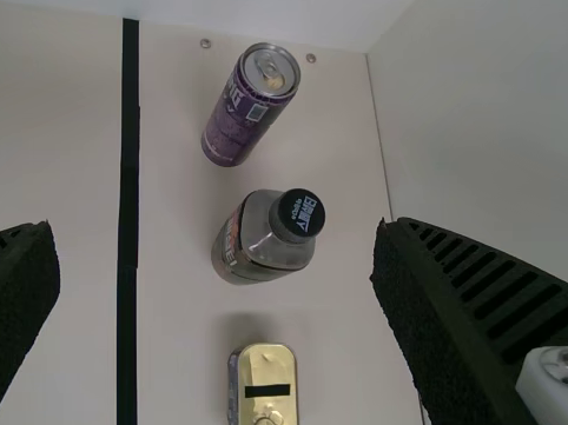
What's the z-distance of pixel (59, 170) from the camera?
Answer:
44.6 cm or so.
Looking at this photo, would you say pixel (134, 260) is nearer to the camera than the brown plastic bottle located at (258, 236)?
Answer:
no
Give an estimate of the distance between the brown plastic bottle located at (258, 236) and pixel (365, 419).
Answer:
Straight line: 25.7 cm.
